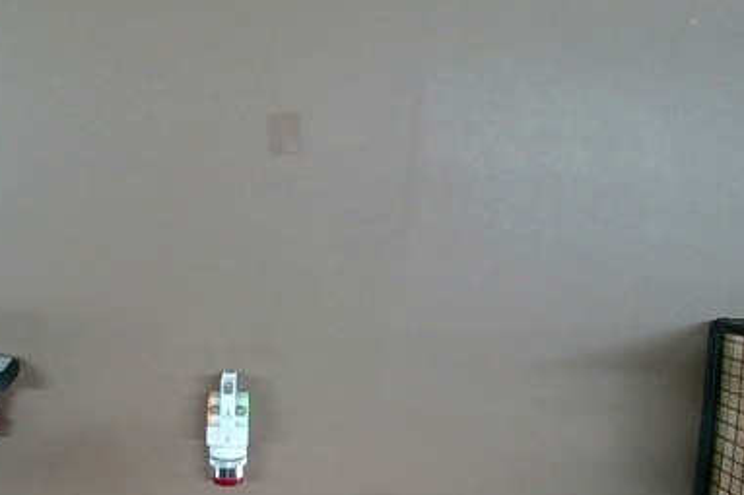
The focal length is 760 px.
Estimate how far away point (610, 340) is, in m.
0.581
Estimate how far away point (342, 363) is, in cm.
57.6
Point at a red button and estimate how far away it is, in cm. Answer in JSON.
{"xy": [226, 433], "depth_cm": 54.5}
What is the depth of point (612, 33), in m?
0.543
